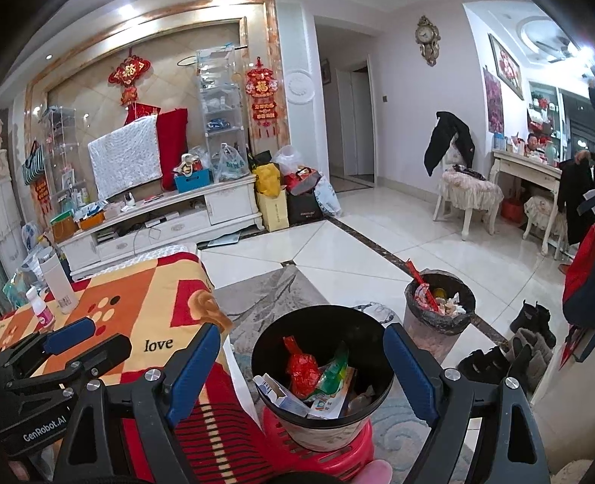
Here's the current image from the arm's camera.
State how much farther from the camera the surface at (468, 243) is than the blanket @ (107, 294). -> 1.1 metres
So how far is the blanket @ (107, 294) from the surface at (426, 214)? -> 2.5 metres
Estimate depth: the surface at (426, 134). -> 2.2 metres
At what distance from the camera does the surface at (414, 137) appear? -> 2.4 metres
What's the camera's distance to the surface at (355, 124)? -> 3.7 metres
I'd like the distance from the camera to the surface at (431, 93). -> 1.9 metres
